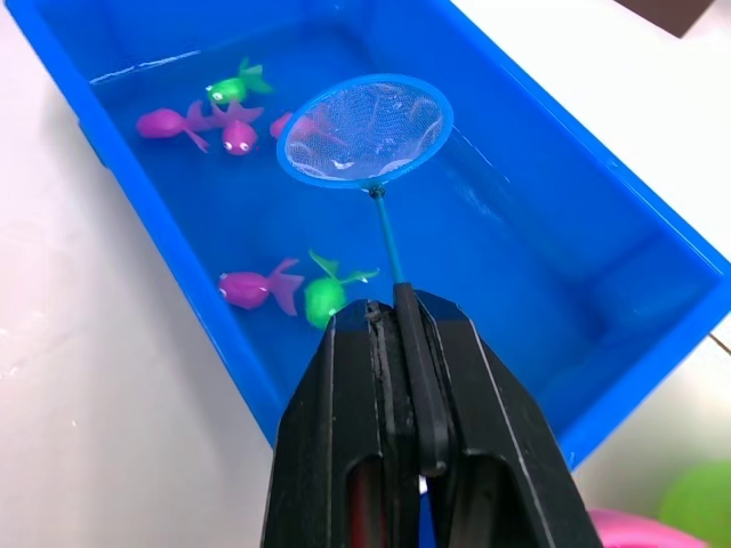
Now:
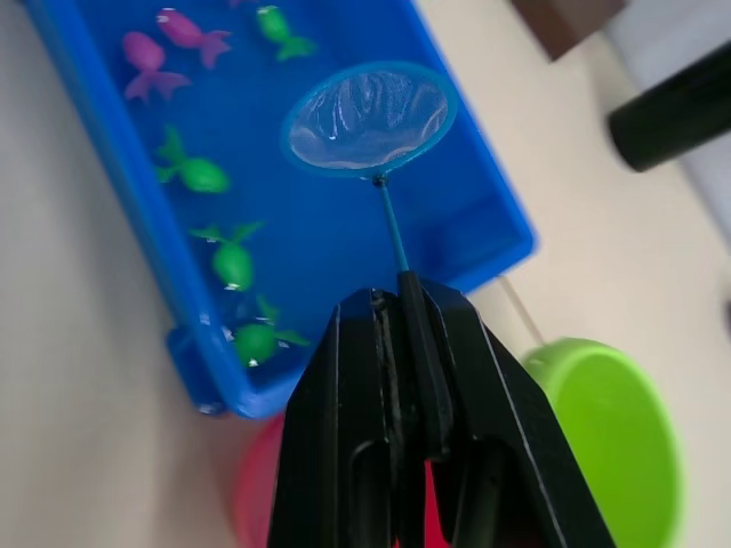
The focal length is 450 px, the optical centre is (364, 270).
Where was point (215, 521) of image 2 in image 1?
out of view
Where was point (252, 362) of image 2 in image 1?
hidden
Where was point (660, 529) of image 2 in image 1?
out of view
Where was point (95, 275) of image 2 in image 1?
[228, 410]
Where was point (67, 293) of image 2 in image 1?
[206, 434]
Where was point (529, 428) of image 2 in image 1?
on the gripper
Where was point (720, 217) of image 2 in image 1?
out of view
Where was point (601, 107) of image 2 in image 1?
out of view
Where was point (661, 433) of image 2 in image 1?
out of view
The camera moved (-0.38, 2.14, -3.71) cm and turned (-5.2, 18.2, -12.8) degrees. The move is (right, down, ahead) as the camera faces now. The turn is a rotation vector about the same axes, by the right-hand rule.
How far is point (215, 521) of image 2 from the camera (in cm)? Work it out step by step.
Same point in image 1: out of view, so can't triangulate
Estimated depth: about 20.4 cm
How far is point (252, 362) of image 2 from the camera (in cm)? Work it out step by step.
Same point in image 1: hidden, so can't triangulate
Estimated depth: about 22.0 cm
